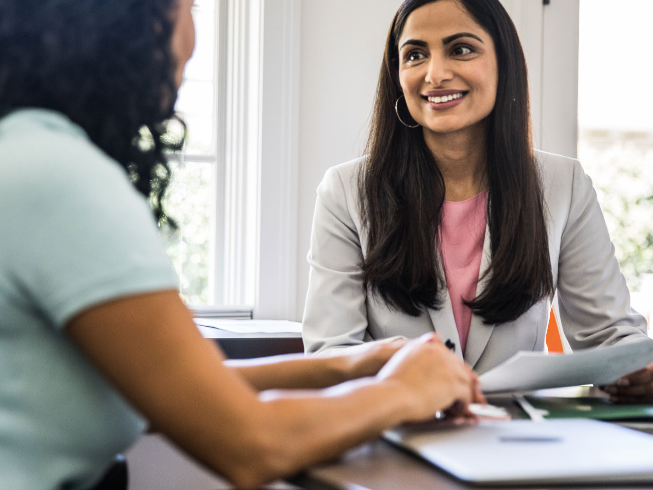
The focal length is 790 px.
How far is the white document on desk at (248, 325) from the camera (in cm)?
213.1
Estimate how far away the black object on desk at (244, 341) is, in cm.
189.0
